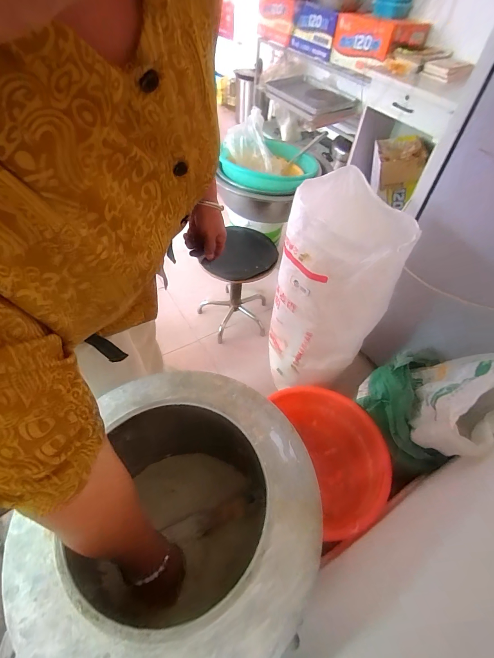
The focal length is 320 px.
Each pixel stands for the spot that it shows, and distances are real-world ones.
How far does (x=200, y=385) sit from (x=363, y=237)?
0.571 meters

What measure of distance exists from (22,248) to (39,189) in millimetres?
35

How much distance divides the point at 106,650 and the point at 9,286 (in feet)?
1.105

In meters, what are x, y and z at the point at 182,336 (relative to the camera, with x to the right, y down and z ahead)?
(-0.298, 0.034, 1.469)

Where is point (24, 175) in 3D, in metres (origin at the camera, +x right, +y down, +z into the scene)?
(-0.113, -0.078, 0.160)

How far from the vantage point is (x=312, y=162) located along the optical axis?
1412 millimetres

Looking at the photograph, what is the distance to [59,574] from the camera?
1.030 ft

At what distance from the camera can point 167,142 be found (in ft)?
0.785

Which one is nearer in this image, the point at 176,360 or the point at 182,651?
the point at 182,651

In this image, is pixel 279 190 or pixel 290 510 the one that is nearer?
pixel 290 510

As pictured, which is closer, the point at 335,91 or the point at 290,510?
the point at 290,510

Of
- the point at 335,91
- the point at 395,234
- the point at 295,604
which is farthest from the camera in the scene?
the point at 335,91

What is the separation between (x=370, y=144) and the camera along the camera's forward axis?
2075 millimetres

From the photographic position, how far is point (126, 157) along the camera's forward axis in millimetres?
219

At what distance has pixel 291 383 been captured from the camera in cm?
116.1

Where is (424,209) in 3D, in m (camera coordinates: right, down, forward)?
(0.503, -0.339, 0.892)

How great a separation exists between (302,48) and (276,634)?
287.3 centimetres

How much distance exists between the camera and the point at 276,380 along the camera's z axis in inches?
48.11

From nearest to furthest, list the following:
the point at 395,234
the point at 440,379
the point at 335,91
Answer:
the point at 395,234
the point at 440,379
the point at 335,91

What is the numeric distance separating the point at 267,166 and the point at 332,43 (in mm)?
1312

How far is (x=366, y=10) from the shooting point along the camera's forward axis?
175.2 cm

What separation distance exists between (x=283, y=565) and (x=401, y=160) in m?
2.126

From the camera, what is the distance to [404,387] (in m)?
0.920
